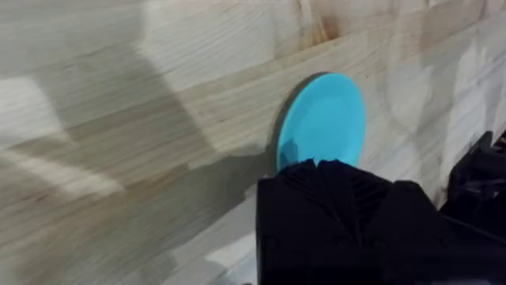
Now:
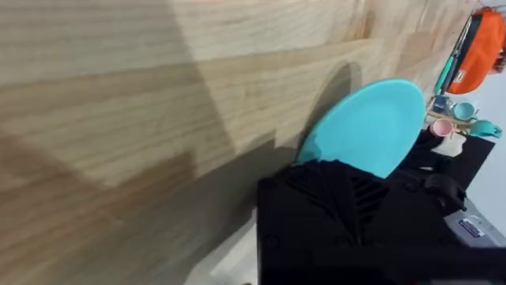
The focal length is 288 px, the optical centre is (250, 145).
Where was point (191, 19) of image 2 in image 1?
[133, 80]
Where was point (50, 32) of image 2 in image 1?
[53, 109]
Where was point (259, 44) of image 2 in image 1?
[198, 78]
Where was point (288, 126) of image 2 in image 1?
[262, 129]
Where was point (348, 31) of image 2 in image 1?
[301, 41]
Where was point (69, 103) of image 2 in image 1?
[70, 140]
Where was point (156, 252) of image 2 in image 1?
[160, 230]
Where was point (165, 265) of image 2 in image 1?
[172, 241]
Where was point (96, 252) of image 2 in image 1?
[112, 226]
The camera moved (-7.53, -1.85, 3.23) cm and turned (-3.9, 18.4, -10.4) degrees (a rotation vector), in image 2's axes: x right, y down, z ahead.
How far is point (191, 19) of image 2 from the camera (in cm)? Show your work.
Same point in image 1: (133, 80)
Lens distortion: small
Without the rotation = (133, 80) rotated by (3.9, -18.4, 10.4) degrees = (21, 8)
Disparity in x = 21 - 191 = -170 px
Pixels from centre = 21 - 250 = -229 px
Depth = (focal length × move right - pixels from centre × move ahead) / disparity = (288 × (-7.53) - (-229) × 3.23) / (-170) = (-2168.64 - (-739.67)) / (-170) = -1428.97 / (-170) = 8.4 cm
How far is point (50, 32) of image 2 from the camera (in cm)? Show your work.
Same point in image 1: (53, 109)
Lens distortion: small
Without the rotation = (53, 109) rotated by (3.9, -18.4, 10.4) degrees = (-117, 13)
Disparity in x = -117 - 50 = -167 px
Pixels from centre = -117 - 250 = -367 px
Depth = (focal length × move right - pixels from centre × move ahead) / disparity = (288 × (-7.53) - (-367) × 3.23) / (-167) = (-2168.64 - (-1185.41)) / (-167) = -983.23 / (-167) = 5.9 cm
